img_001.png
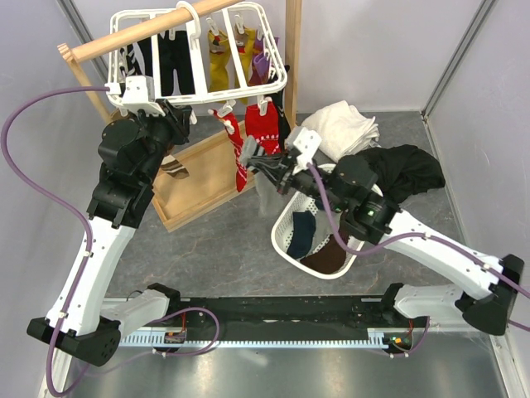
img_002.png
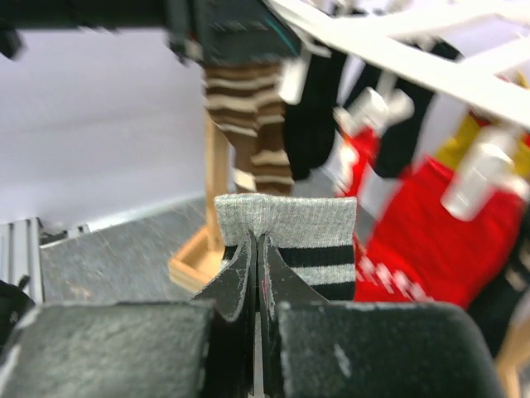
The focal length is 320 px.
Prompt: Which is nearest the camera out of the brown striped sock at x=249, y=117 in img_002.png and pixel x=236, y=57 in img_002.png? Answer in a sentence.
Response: Checking the brown striped sock at x=249, y=117 in img_002.png against pixel x=236, y=57 in img_002.png, the one with less depth is pixel x=236, y=57 in img_002.png.

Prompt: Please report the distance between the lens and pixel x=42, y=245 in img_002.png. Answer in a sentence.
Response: Seen from the camera, pixel x=42, y=245 in img_002.png lies at a depth of 63.8 cm.

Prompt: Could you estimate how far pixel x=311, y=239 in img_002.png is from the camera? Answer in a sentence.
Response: Pixel x=311, y=239 in img_002.png is at a depth of 16.2 cm.

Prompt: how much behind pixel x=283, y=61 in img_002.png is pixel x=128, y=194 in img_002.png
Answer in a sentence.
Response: Compared with pixel x=283, y=61 in img_002.png, pixel x=128, y=194 in img_002.png is farther from the lens by 50.8 cm.

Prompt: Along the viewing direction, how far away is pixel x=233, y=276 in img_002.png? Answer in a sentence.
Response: The range from the camera to pixel x=233, y=276 in img_002.png is 9.5 cm.

